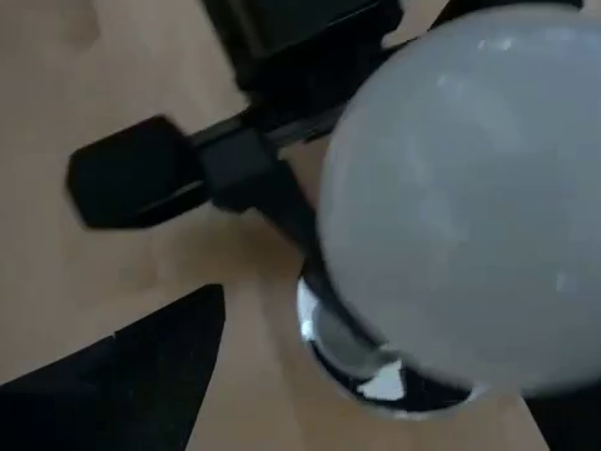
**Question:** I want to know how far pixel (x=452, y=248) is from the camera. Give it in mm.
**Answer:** 57 millimetres

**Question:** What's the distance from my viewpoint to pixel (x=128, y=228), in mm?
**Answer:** 146 millimetres

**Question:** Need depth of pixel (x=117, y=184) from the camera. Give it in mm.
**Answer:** 135 millimetres

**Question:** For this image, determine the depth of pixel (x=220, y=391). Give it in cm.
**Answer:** 18.7 centimetres

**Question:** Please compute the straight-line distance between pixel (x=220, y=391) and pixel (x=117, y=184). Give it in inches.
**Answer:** 4.2 inches

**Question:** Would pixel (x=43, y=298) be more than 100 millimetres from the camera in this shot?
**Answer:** yep

